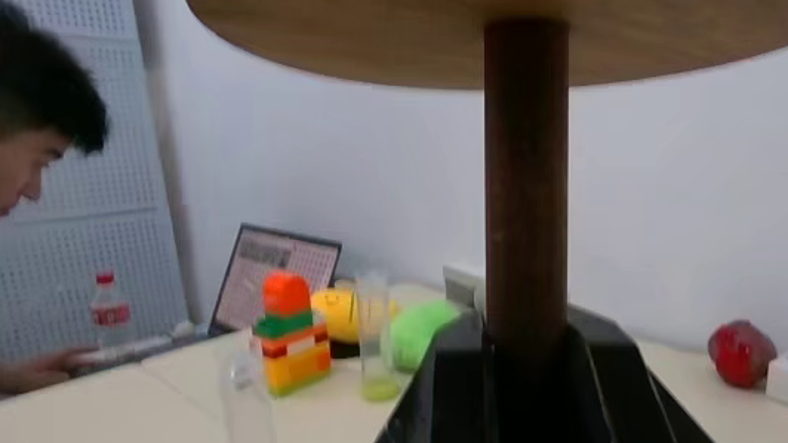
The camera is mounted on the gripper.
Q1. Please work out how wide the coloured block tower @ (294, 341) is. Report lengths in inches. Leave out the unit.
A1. 2.6

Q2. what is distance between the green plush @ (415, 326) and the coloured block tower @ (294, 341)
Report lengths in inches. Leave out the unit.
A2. 4.7

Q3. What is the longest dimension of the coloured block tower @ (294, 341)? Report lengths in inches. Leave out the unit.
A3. 4.6

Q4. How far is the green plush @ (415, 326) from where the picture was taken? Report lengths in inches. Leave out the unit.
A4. 23.5

